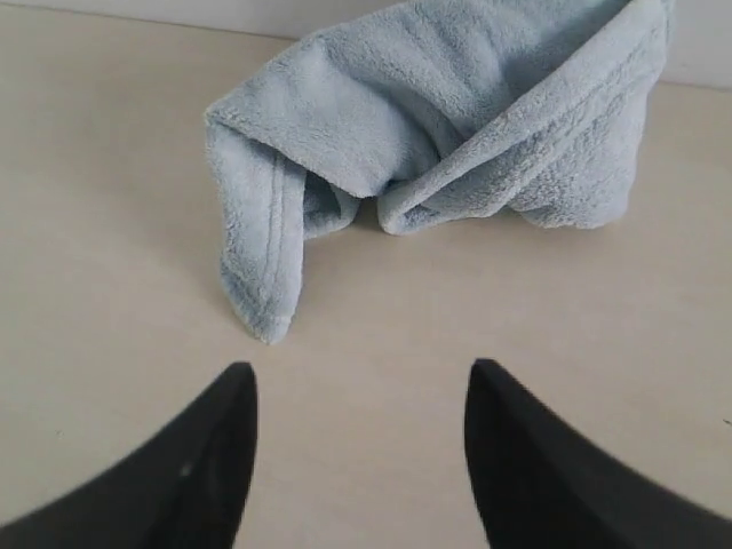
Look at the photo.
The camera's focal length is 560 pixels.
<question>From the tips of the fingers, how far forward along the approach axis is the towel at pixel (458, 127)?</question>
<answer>21.7 cm</answer>
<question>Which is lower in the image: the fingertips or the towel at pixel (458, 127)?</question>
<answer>the fingertips</answer>
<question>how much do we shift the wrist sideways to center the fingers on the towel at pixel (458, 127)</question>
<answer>right 5.6 cm</answer>
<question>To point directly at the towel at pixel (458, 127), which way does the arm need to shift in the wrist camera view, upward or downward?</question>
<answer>up</answer>
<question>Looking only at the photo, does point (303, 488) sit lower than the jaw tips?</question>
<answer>yes</answer>
